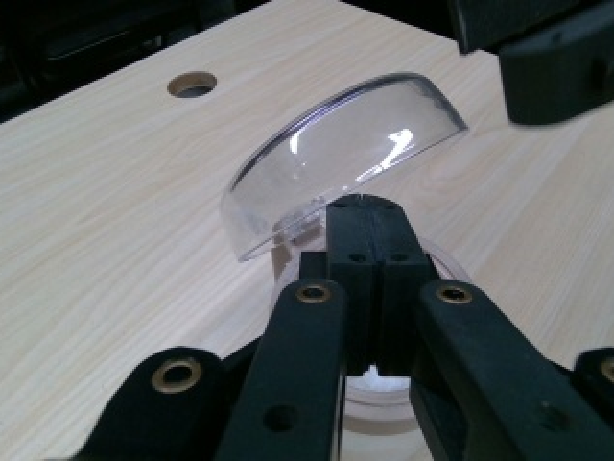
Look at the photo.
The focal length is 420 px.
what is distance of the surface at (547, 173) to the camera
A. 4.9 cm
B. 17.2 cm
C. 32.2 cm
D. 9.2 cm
C
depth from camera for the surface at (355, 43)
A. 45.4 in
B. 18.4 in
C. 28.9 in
B
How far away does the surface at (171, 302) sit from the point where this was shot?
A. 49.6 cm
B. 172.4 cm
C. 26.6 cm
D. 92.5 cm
C
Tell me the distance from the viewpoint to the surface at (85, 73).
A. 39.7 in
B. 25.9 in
A
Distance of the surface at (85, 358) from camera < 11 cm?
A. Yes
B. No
B
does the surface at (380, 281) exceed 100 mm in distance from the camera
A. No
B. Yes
A
